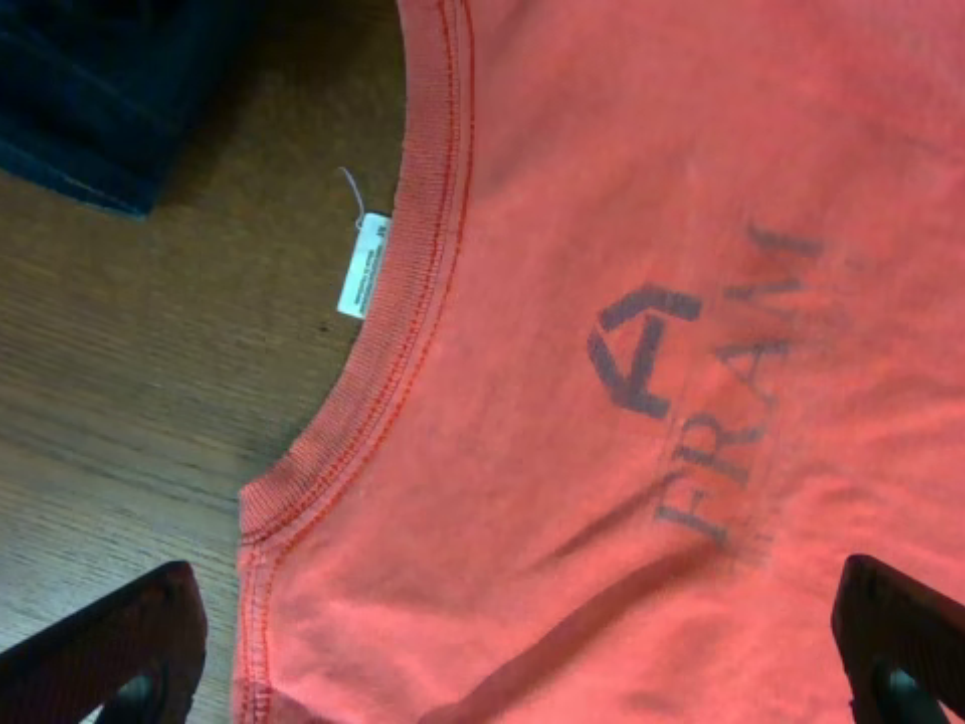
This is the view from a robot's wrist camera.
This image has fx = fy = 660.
Operator: For someone standing in front of the camera and facing it, is the dark garment at x=65, y=83 to their right or left?
Robot: right
Operator: Suppose a half-photo thumbnail must exclude the part of the T-shirt at x=760, y=344. Which half, right or left, should it show?
Robot: left
Operator: If this image were displayed mirrored, would the part of the dark garment at x=65, y=83 show up on the right or left half?
Robot: right
